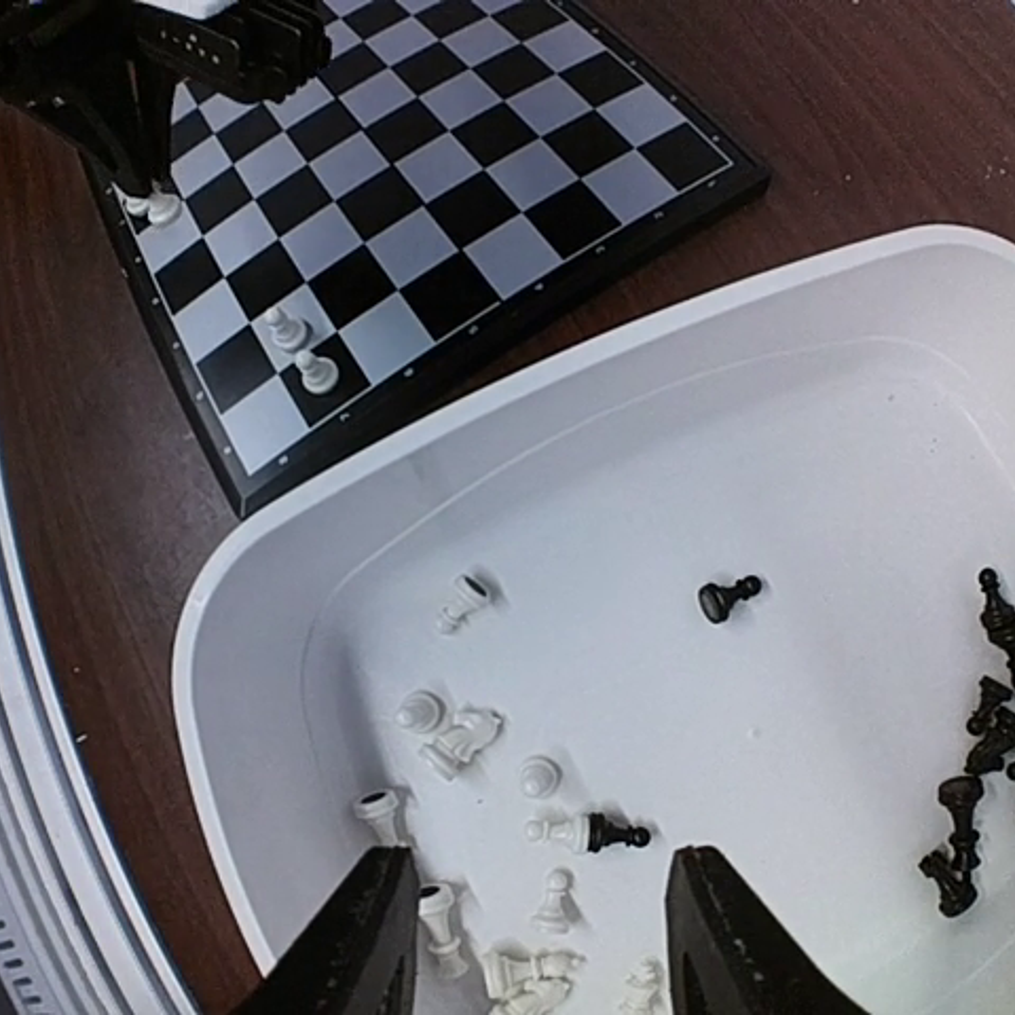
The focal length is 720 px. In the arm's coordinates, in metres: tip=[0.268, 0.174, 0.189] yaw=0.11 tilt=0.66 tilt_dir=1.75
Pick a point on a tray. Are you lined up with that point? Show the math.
Tray: pixel (563, 381)
Going straight down, the gripper lands at: (569, 755)
Offset right in the image ≈ 0.003 m
Offset up in the image ≈ 0.117 m
Image right, in the arm's axes = (cos(yaw), sin(yaw)) = (cos(0.11), sin(0.11)) = (0.994, 0.110)
Image up, in the arm's axes = (-sin(yaw), cos(yaw)) = (-0.110, 0.994)
Move = offset right × image right + offset up × image up = 0.003 × (0.994, 0.110) + 0.117 × (-0.110, 0.994) = (-0.010, 0.117) m
New position = tip + move = (0.268, 0.174) + (-0.010, 0.117) = (0.258, 0.291) m
Length of the move = √((-0.010)² + 0.117²) = 0.117 m
Lined up (within 0.02 m)? 0.117 ≥ 0.02, so no
